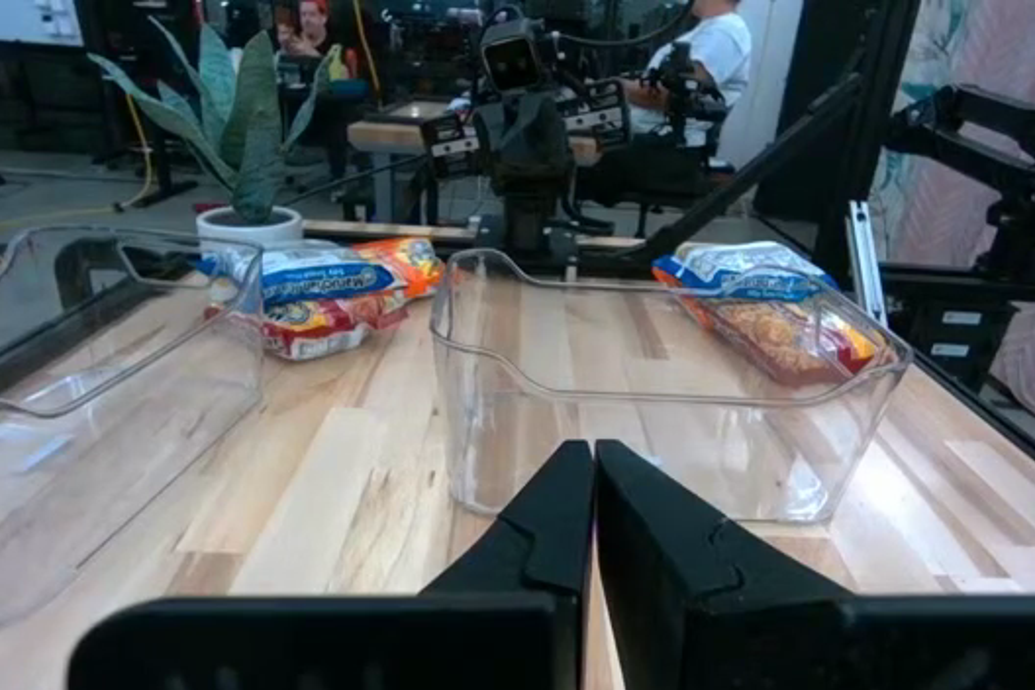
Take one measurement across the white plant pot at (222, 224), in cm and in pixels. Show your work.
True size ≈ 10.0 cm
Edge pixels: (197, 227), (302, 227)
Size in pixels = 302 - 197 = 105 px
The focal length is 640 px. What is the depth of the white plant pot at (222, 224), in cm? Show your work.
Distance from the camera = focal length × true size / size in pixels = 640 × 10.0 / 105 = 61.0 cm
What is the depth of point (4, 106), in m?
4.479
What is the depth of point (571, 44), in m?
0.583
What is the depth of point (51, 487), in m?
0.324
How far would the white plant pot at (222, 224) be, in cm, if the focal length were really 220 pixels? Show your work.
Distance from the camera = focal length × true size / size in pixels = 220 × 10.0 / 105 = 21.0 cm
